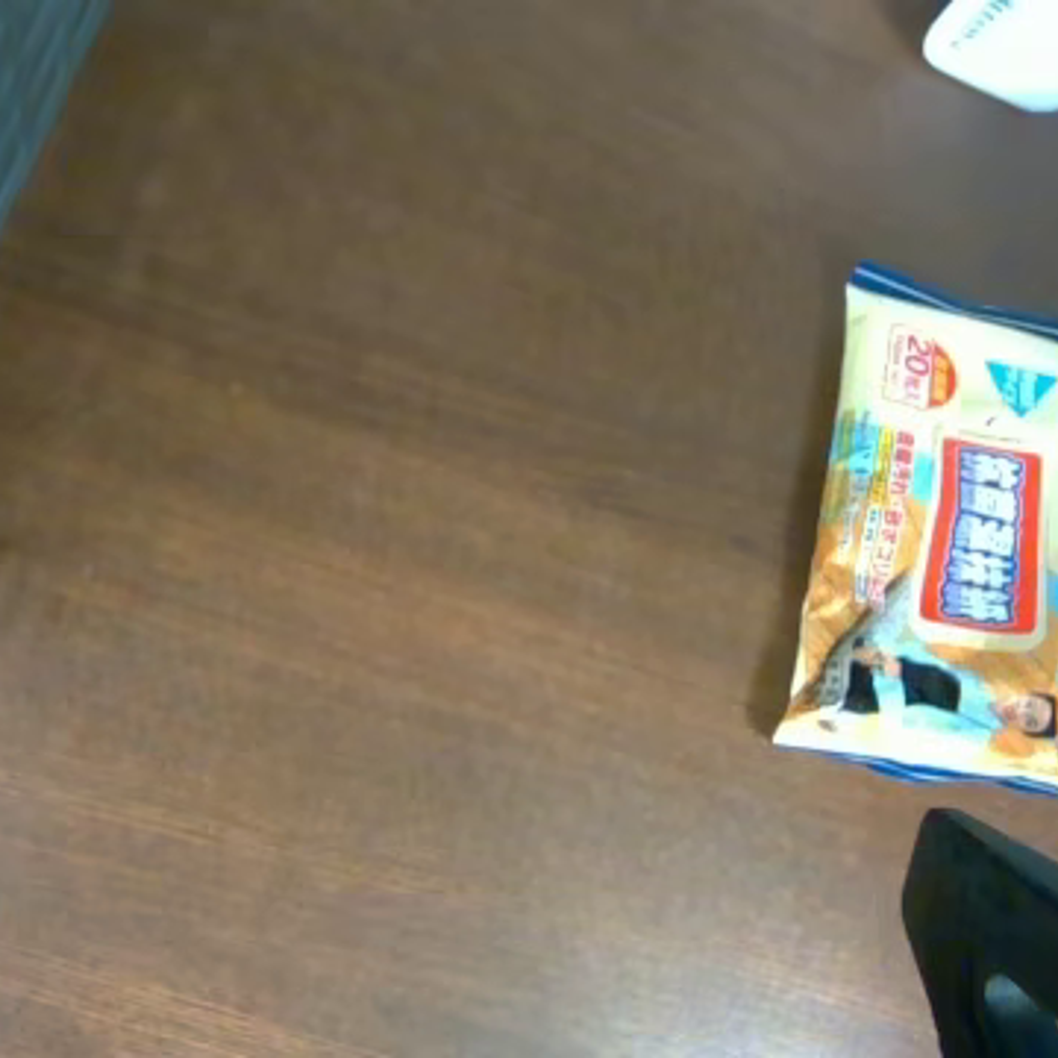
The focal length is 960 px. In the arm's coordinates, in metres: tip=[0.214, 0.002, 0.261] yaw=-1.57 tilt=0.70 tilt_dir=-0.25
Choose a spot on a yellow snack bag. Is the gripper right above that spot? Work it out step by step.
Yellow snack bag: pixel (936, 695)
Spot straight below the gripper: (289, 774)
Gap right in the image ~ 0.253 m
Gap up in the image ~ 0.033 m
Image right, in the arm's axes = (cos(yaw), sin(yaw)) = (cos(-1.57), sin(-1.57)) = (0.001, -1.000)
Image up, in the arm's axes = (-sin(yaw), cos(yaw)) = (1.000, 0.001)
Move = gap right * image right + gap up * image up = 0.253 * (0.001, -1.000) + 0.033 * (1.000, 0.001) = (0.033, -0.253) m
Target = tip + move = (0.214, 0.002) + (0.033, -0.253) = (0.247, -0.251) m
Distance to move = sqrt(0.033**2 + (-0.253)**2) = 0.255 m
Lined up (within 0.02 m)? 0.255 >= 0.02, so no
